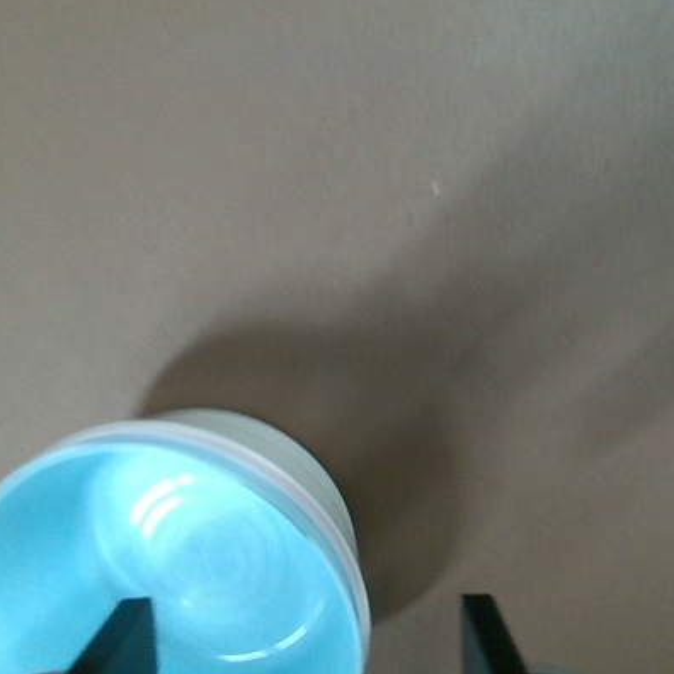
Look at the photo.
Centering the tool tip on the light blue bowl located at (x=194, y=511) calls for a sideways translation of 1.6 inches to the left.
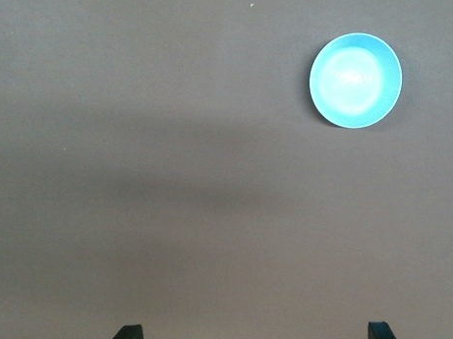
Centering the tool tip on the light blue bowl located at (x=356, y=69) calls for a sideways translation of 4.6 inches to the right.
